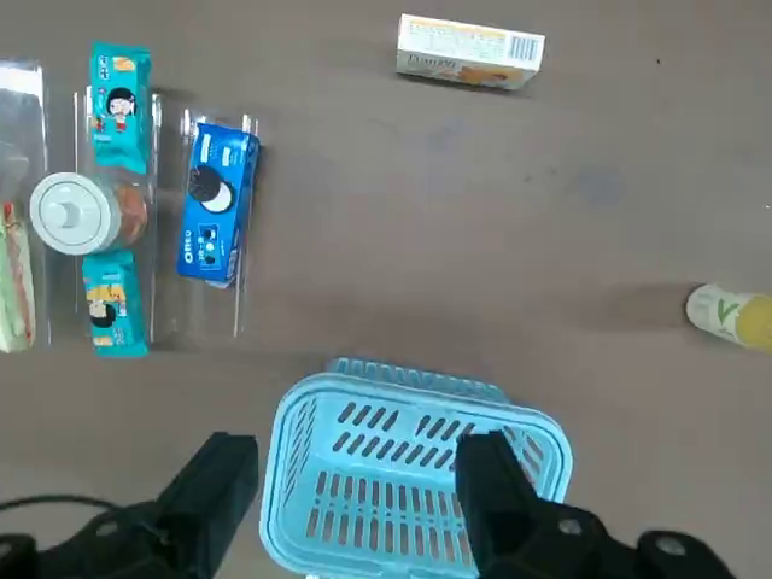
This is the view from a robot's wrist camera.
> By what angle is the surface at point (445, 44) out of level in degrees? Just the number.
4
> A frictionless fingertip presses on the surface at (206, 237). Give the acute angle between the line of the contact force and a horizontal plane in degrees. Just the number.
89
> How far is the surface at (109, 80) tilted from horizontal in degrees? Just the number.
4
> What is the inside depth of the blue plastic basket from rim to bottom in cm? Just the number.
17.3
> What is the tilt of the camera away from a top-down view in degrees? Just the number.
10
